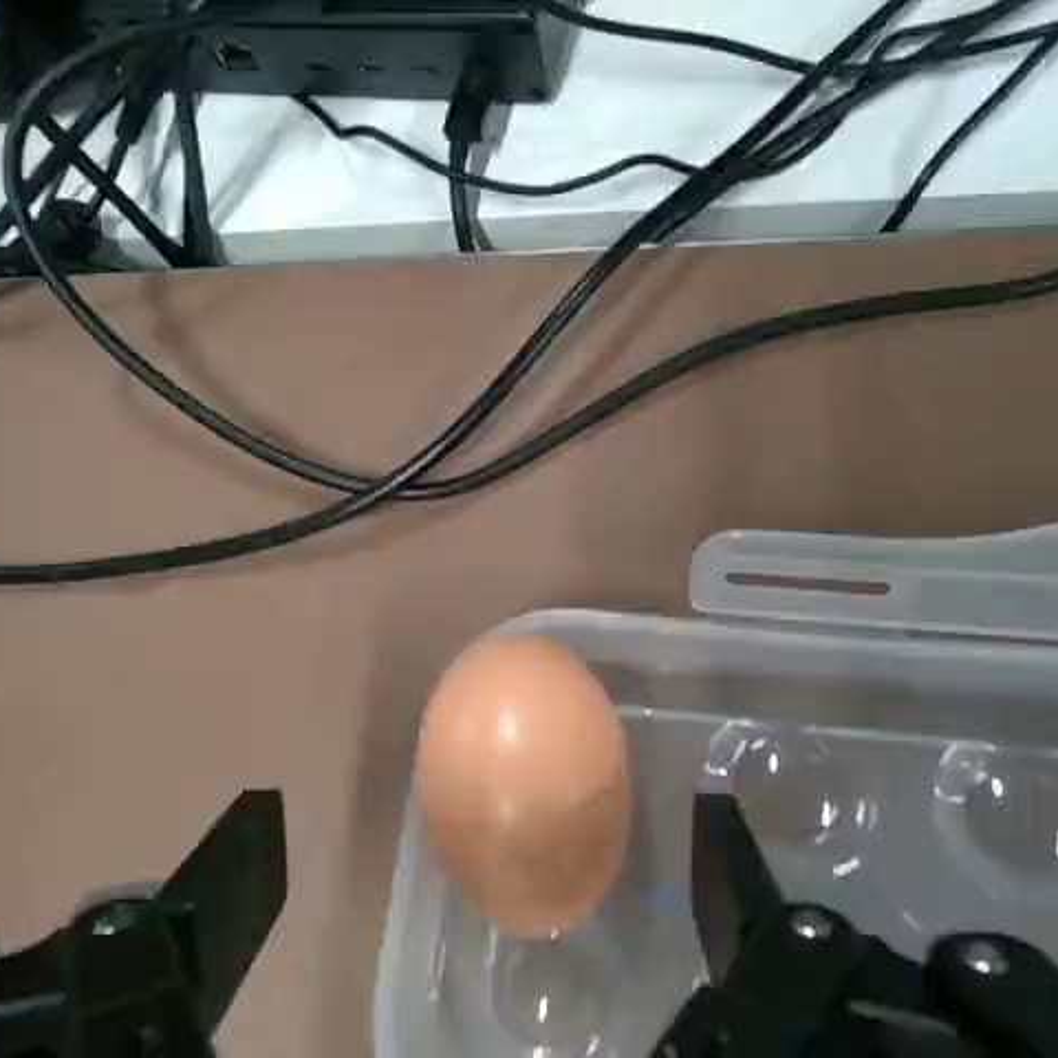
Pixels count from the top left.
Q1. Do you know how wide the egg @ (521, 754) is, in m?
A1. About 0.042m.

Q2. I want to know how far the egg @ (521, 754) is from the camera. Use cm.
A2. The depth is 16.3cm.

